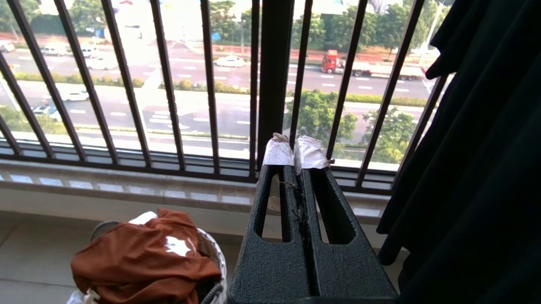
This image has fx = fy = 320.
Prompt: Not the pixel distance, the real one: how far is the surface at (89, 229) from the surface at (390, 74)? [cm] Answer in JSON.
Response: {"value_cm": 128.1}

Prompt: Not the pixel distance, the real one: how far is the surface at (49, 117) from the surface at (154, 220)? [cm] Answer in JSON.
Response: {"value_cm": 61.6}

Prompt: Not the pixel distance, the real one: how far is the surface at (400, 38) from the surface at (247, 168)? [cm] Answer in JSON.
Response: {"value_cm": 65.0}

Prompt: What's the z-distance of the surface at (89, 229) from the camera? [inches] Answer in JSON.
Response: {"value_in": 51.6}

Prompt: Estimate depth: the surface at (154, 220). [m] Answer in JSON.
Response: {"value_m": 0.839}

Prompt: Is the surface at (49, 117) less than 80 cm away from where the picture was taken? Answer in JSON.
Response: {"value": false}

